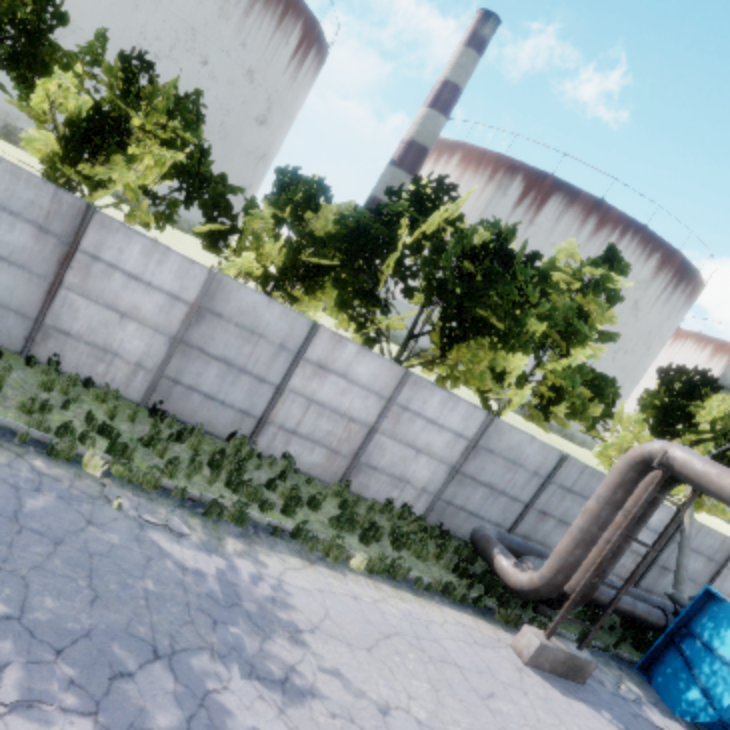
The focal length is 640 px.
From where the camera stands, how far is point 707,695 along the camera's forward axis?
50.3 ft

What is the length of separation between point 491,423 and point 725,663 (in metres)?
7.35

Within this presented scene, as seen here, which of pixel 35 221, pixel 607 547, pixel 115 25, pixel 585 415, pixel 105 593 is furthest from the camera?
pixel 115 25

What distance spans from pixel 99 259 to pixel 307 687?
31.3ft

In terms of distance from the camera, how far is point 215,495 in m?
12.5

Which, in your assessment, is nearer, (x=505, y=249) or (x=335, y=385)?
(x=335, y=385)

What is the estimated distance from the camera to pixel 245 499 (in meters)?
13.2

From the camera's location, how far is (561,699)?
13.0 meters

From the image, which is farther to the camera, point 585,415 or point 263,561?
point 585,415

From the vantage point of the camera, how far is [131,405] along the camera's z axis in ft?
47.4

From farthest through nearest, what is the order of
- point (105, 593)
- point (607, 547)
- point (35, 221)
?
point (607, 547) > point (35, 221) > point (105, 593)

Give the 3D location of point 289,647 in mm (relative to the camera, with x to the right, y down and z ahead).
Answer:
(-1150, 4133, 9170)

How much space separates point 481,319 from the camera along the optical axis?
20.4 meters

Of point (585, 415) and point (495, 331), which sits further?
point (585, 415)

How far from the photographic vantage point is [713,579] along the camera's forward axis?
78.0 feet

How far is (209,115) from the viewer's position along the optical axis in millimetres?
74034

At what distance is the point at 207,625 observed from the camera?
27.9 ft

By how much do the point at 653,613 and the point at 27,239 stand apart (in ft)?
61.0

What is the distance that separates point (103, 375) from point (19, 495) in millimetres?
5819

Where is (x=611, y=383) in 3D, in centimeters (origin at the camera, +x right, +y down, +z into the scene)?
(910, 74, 2594)

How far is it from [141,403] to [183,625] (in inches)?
296

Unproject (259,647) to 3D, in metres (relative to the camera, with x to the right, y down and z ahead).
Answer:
(-1.52, 3.97, 8.74)

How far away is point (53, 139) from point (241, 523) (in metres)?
13.1
